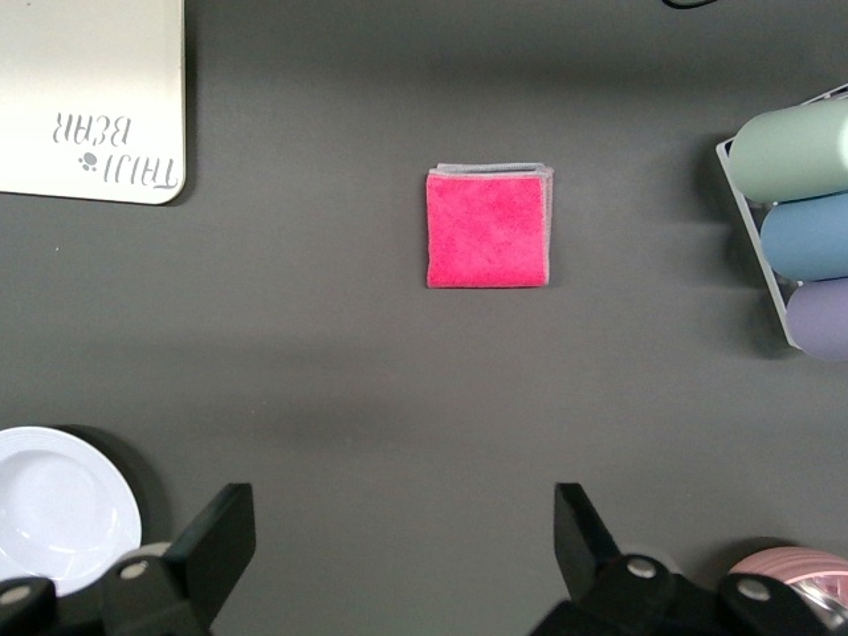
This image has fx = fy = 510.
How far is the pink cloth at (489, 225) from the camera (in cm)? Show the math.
Actual size ~ 12.1 cm
Edges: (489, 164), (489, 288)
Size in the image = 288 - 164 = 124 px
Distance = focal length * actual size / size in the image = 510 * 12.1 / 124 = 49.8 cm
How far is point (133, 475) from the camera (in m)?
0.604
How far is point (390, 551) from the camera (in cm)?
59.9
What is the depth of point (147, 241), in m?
0.547
